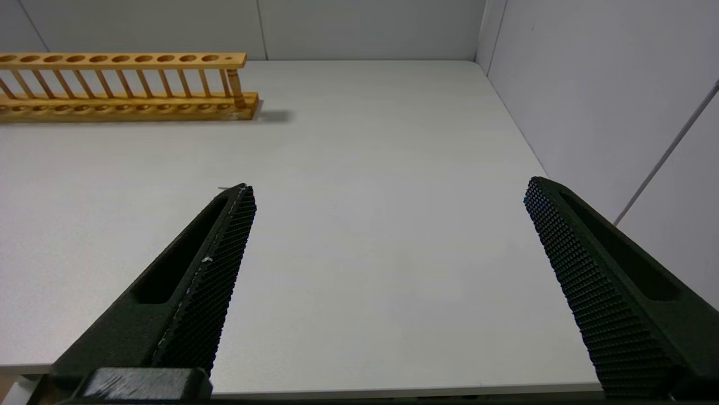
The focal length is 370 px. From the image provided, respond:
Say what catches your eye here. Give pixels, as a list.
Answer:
- rack (123,84)

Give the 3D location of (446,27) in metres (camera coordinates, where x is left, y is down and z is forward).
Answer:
(-0.169, -0.360, 0.730)

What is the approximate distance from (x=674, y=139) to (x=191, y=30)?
76.6 centimetres

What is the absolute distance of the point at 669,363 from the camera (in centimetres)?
6.5

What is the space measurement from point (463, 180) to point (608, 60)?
19.8 centimetres

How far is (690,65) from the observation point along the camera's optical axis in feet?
0.97

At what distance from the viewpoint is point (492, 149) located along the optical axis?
0.53 metres

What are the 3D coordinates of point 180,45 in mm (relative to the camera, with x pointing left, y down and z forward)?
(359, -319, 715)

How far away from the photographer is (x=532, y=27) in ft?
1.77

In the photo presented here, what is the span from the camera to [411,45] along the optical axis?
0.75 m

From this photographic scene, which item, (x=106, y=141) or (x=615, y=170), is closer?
(x=615, y=170)

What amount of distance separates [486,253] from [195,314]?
340mm

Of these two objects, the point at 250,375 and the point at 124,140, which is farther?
the point at 124,140

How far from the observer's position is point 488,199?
440 millimetres

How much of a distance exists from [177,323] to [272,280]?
0.837 feet

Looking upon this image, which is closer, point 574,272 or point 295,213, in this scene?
point 574,272

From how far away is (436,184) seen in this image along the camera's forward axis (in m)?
0.46

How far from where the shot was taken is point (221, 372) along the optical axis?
0.790 feet
